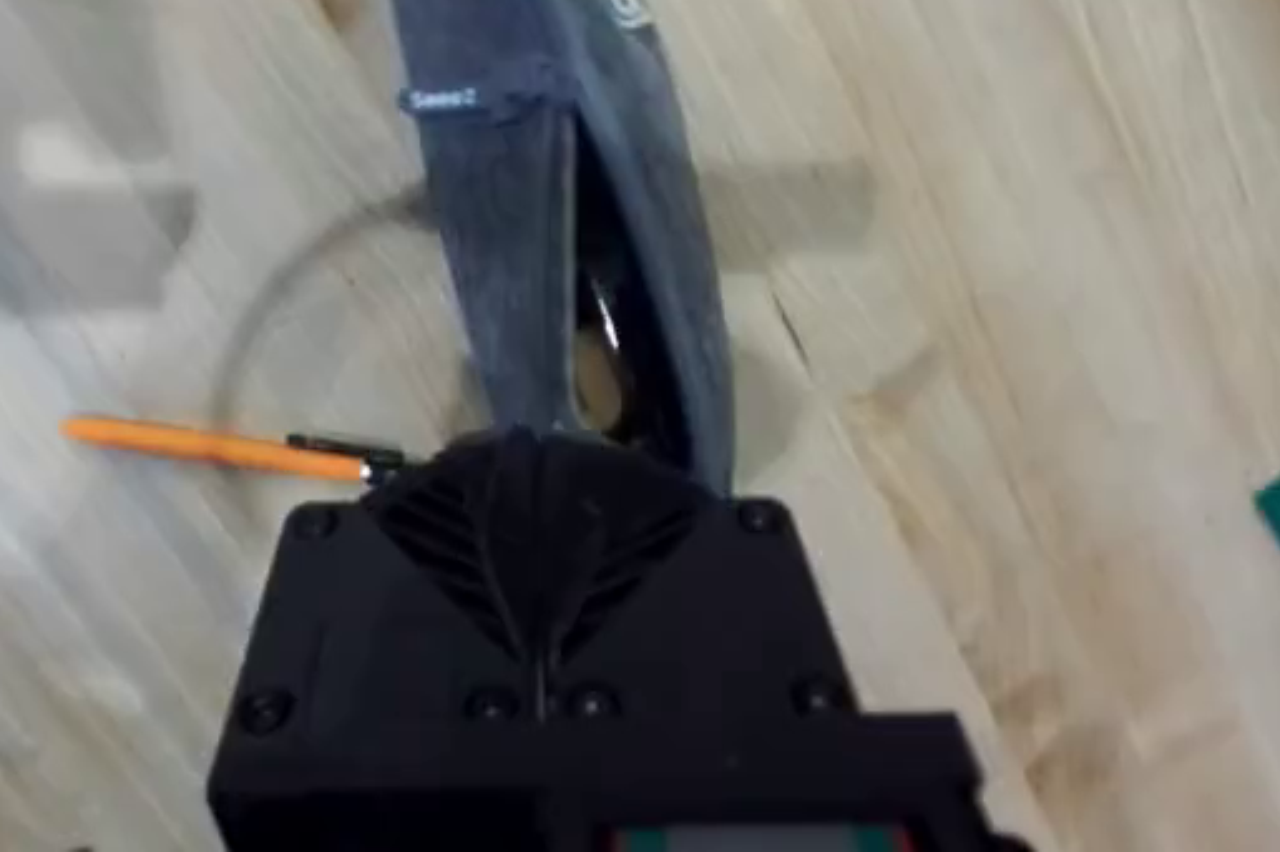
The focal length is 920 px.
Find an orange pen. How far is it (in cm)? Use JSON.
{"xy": [109, 433], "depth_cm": 34.3}
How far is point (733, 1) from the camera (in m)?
0.324
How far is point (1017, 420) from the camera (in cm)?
35.8
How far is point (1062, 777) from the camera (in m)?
0.391
